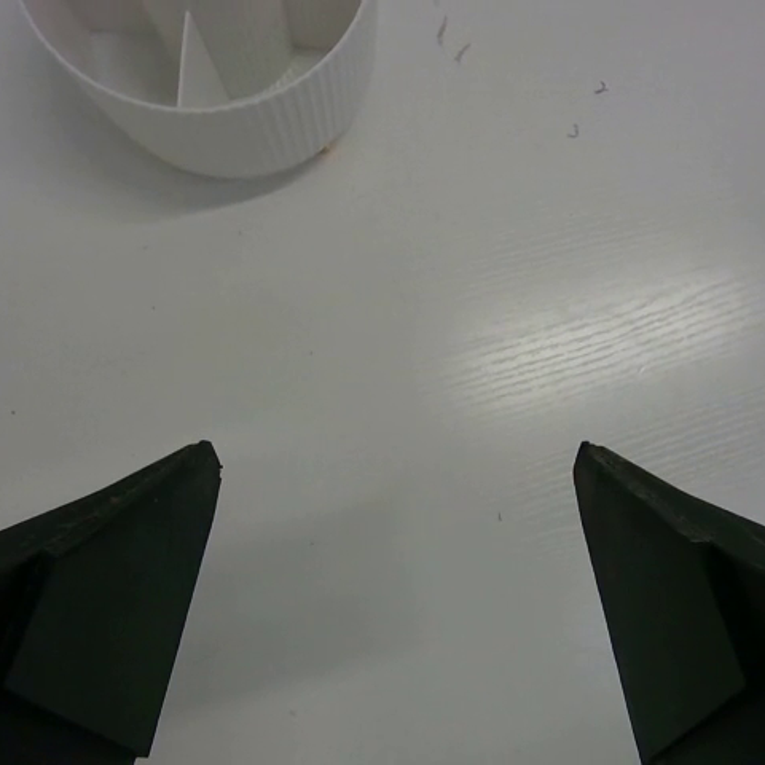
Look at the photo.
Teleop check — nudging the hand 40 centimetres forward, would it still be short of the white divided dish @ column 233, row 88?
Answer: No.
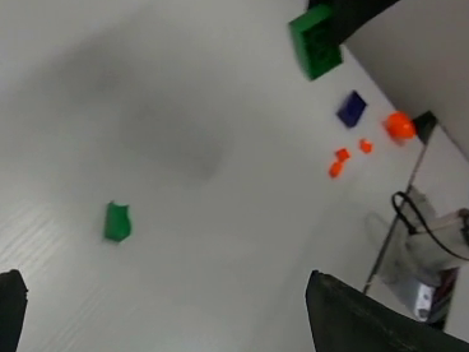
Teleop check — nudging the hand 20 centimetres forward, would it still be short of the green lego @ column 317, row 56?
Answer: Yes.
